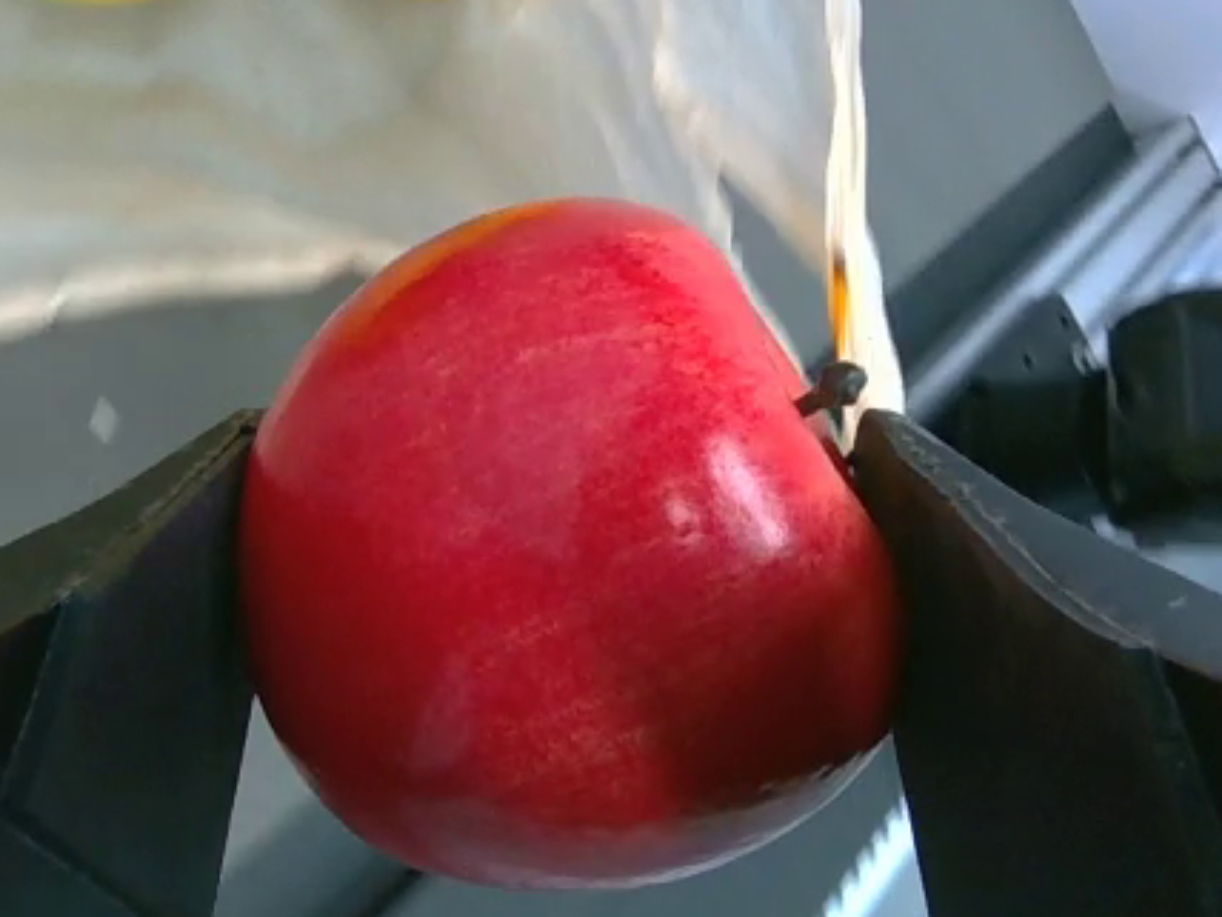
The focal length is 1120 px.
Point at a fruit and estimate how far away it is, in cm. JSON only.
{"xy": [569, 601], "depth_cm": 10.3}
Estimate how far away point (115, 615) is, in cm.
9.2
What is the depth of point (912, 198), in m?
0.518
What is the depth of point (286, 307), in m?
0.338
